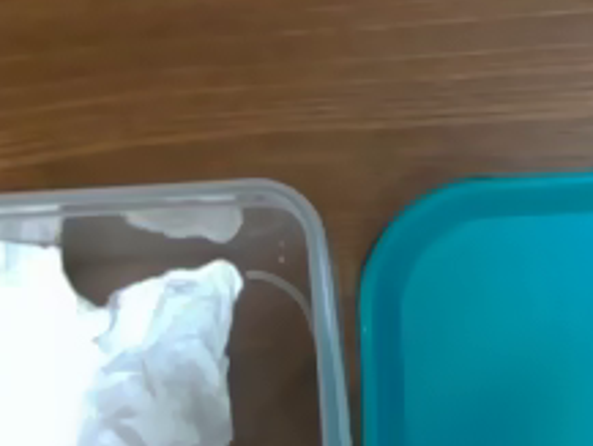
range to the surface at (192, 94): 15.1 inches
dist the surface at (405, 376) to the surface at (138, 34): 7.2 inches
more distant: the surface at (124, 168) or the napkin at (80, 441): the surface at (124, 168)
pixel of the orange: not in frame
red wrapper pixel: no red wrapper in this image
